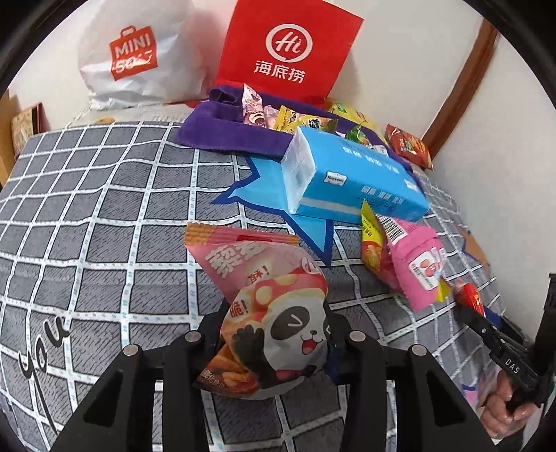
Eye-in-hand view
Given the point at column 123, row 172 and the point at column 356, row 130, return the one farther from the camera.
the point at column 356, row 130
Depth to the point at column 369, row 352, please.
~0.065 m
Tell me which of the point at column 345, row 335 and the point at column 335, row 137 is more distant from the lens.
the point at column 335, row 137
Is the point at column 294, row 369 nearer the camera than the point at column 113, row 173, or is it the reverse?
the point at column 294, row 369
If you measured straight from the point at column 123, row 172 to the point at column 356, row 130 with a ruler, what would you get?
~0.304 m
